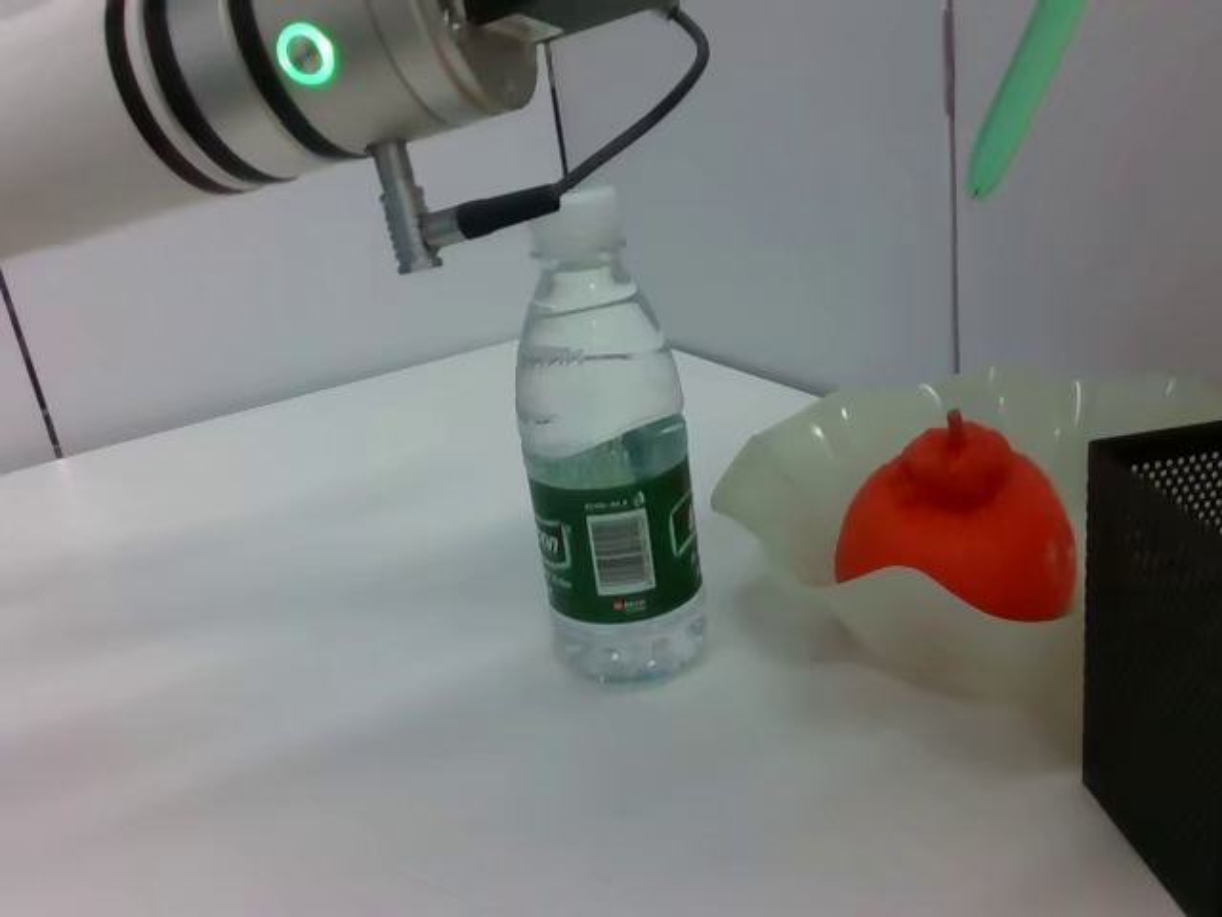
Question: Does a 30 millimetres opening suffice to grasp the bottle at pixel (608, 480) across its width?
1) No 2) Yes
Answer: 1

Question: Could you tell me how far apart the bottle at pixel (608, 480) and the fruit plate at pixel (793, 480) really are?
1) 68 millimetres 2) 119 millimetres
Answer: 2

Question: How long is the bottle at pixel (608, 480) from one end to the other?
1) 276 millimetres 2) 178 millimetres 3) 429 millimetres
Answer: 2

